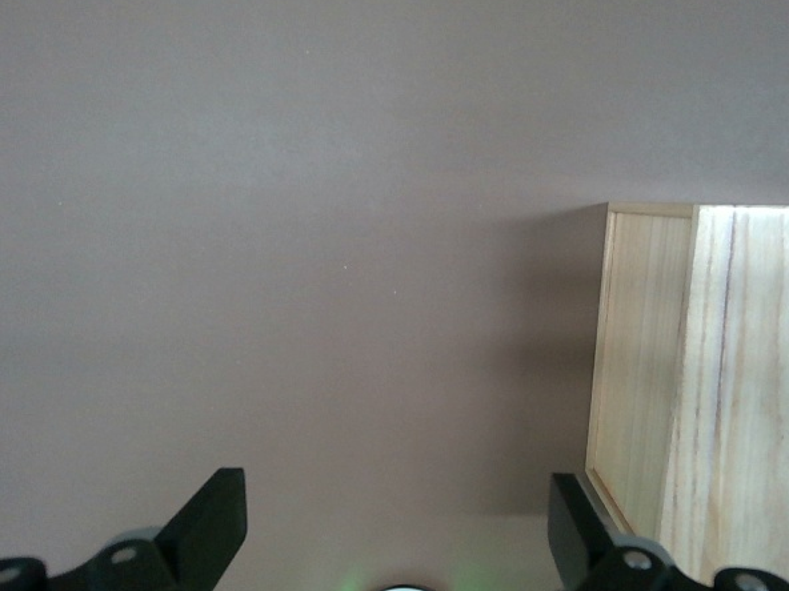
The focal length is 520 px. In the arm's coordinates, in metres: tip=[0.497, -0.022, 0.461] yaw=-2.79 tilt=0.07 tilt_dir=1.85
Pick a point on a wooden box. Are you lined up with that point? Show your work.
Wooden box: at (721, 454)
Where the gripper would land: (424, 296)
Gap right in the image ≈ 0.257 m
Gap up in the image ≈ -0.113 m
Image right, in the arm's axes = (cos(yaw), sin(yaw)) = (cos(-2.79), sin(-2.79)) = (-0.939, -0.344)
Image up, in the arm's axes = (-sin(yaw), cos(yaw)) = (0.344, -0.939)
Move = gap right × image right + gap up × image up = 0.257 × (-0.939, -0.344) + (-0.113) × (0.344, -0.939) = (-0.280, 0.018) m
Goal = tip + move = (0.497, -0.022) + (-0.280, 0.018) = (0.217, -0.004) m
Length of the move = √((-0.280)² + 0.018²) = 0.281 m
Lined up (within 0.02 m)? 0.281 ≥ 0.02, so no
